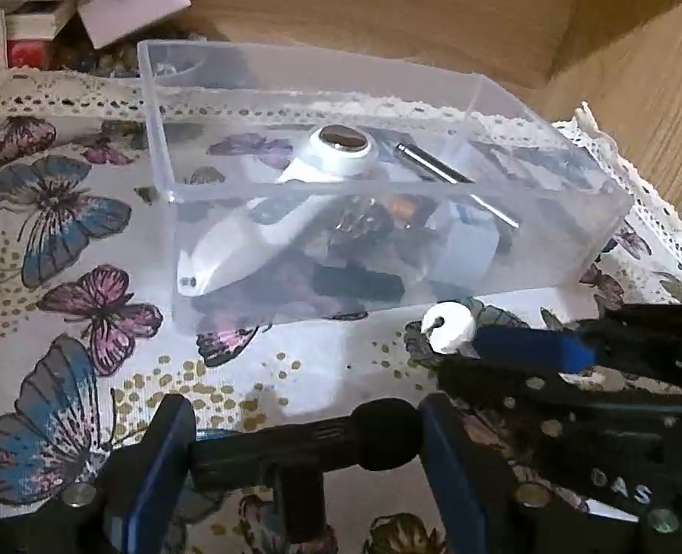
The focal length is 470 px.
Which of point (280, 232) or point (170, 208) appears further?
point (280, 232)

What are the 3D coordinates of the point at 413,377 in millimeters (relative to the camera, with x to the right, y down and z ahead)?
(32, 43, 199)

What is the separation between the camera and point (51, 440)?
0.426 feet

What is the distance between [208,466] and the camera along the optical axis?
101 millimetres

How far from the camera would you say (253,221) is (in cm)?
14.9

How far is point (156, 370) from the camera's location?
163 millimetres

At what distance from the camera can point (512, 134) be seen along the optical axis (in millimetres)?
317

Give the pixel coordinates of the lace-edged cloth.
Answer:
[3, 289]

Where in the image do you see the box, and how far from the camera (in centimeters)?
(384, 281), 20.5 centimeters

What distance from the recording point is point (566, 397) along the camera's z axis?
142 mm

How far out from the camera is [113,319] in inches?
6.78

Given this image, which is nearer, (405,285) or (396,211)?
(396,211)

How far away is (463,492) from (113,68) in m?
0.303

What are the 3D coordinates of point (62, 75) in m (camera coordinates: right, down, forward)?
(-0.168, -0.125, 0.230)

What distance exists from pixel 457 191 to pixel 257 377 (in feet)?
0.348

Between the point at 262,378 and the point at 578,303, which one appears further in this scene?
the point at 578,303

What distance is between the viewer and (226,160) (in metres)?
0.282

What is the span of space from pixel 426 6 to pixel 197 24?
0.719 ft

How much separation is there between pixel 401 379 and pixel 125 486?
139 millimetres
